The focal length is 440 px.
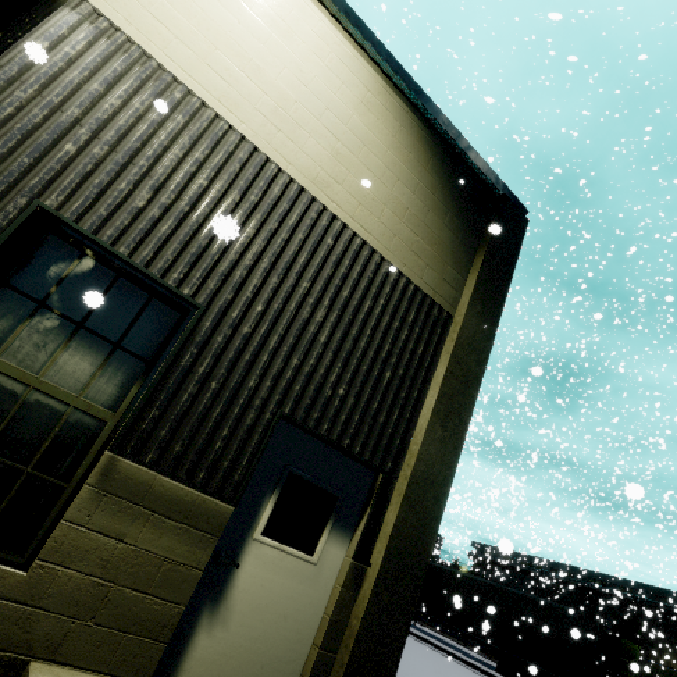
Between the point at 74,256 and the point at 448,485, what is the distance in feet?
15.6

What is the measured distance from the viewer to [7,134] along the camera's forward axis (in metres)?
3.91

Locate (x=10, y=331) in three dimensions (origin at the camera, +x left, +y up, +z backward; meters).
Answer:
(2.65, 0.05, -3.79)

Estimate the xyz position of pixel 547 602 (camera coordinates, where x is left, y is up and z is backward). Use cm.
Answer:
(-965, -1217, -1957)

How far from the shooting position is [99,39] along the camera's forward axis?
445 cm

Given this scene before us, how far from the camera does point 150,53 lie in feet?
15.4

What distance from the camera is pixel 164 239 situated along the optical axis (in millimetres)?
4422

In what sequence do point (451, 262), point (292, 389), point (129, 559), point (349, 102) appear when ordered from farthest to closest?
1. point (451, 262)
2. point (349, 102)
3. point (292, 389)
4. point (129, 559)

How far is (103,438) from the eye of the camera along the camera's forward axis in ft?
13.1

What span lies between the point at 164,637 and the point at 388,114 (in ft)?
21.8

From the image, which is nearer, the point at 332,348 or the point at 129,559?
the point at 129,559

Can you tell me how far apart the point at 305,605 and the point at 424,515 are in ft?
5.46

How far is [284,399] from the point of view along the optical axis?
477cm

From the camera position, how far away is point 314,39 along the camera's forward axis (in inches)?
232

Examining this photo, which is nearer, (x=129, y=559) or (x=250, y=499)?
(x=129, y=559)

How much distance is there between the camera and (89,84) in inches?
170

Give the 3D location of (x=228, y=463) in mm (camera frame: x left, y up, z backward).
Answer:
(1047, -1217, -4346)

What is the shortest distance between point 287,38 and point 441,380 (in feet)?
15.4

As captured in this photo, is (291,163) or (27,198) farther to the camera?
(291,163)

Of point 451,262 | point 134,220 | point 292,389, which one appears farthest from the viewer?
point 451,262

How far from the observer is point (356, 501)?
5158 mm

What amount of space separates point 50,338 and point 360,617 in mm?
4021

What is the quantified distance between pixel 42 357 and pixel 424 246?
4.67m
